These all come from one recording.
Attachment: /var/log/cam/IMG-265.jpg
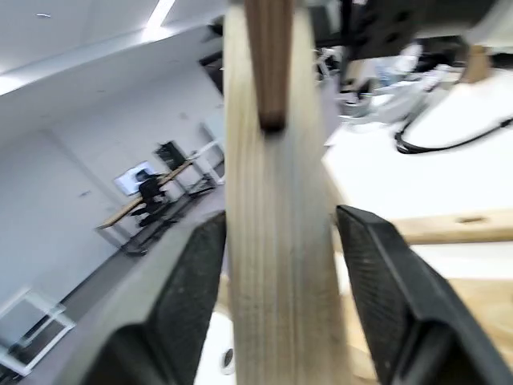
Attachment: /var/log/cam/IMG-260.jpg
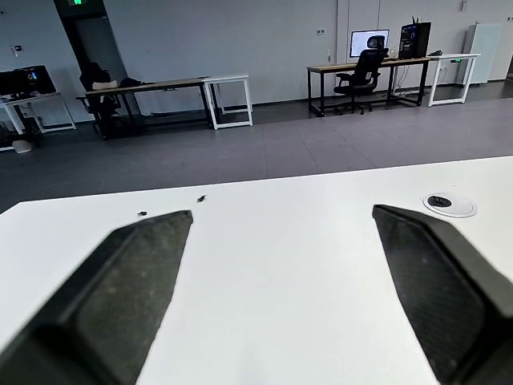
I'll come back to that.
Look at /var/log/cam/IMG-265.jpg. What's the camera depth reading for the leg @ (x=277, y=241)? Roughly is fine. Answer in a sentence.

The camera is 9 cm from the leg @ (x=277, y=241).

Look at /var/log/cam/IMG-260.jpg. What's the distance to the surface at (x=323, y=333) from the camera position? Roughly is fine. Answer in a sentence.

It's roughly 21 cm from the lens.

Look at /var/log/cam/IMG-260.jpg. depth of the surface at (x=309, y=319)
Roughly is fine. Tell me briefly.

Estimated at 22 cm.

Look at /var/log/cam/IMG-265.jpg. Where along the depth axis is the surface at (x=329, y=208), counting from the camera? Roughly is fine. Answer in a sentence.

It's roughly 9 cm from the lens.

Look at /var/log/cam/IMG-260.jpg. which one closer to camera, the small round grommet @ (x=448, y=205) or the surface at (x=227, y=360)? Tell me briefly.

The surface at (x=227, y=360).

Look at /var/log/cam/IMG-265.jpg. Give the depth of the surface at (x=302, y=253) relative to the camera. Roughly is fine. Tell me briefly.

9 cm.

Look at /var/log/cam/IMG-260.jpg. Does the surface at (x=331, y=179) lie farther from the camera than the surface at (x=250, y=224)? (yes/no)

yes

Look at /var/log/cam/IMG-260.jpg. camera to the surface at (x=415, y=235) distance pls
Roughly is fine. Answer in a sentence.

The surface at (x=415, y=235) sits about 7 cm away.

